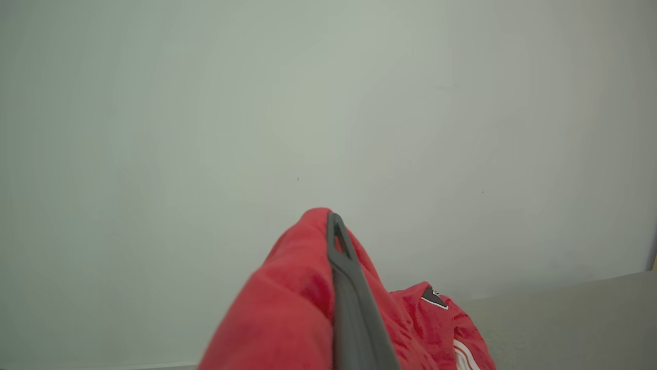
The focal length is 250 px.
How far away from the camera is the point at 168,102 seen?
578 millimetres

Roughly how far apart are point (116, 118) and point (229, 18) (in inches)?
13.91

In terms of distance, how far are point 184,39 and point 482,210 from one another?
2.953 feet

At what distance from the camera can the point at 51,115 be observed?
0.548 m

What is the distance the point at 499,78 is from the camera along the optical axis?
654 millimetres

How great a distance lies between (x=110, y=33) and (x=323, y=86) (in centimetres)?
49.7

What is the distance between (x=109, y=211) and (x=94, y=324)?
0.338 metres

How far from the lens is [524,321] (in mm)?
423

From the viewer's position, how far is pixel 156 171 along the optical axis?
1.990ft

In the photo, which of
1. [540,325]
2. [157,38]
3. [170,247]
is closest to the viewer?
[540,325]

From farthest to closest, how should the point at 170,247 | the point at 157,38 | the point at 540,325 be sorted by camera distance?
the point at 170,247
the point at 157,38
the point at 540,325

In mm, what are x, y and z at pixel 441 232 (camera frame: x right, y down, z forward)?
(338, 80, 734)

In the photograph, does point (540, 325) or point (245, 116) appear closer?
point (540, 325)

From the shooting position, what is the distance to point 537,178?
725 mm

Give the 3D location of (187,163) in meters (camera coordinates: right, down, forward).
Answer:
(-0.346, -0.103, 0.612)

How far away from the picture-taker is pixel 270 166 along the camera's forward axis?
639 mm

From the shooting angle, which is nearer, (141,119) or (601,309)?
(601,309)

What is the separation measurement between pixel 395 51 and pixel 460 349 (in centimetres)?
64.3

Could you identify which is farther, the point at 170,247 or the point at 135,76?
the point at 170,247

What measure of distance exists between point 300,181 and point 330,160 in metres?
0.097

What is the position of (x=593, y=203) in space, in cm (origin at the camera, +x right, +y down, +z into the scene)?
(87.3, -0.5, 77.1)

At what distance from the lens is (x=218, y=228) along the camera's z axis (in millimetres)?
655

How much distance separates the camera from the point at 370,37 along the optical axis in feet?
1.966
